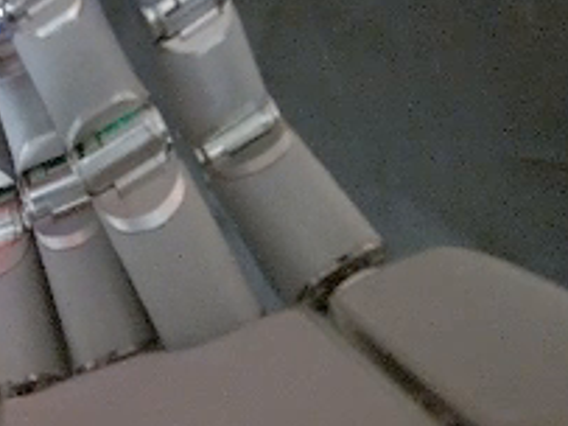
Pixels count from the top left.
Between point column 186, row 15 and point column 323, row 102, which is nearer the lens?
=> Point column 186, row 15.
Is point column 418, row 236 located more distant from the camera compared to point column 211, row 93? Reply YES or NO.
=> YES.
Compare the depth of point column 211, row 29 and point column 345, row 186. Which is farther?
=> Point column 345, row 186.
Where along the depth axis is point column 197, row 1, counting from the camera?
=> 101 mm.
dist point column 197, row 1 to point column 211, row 93?
=> 14 mm.
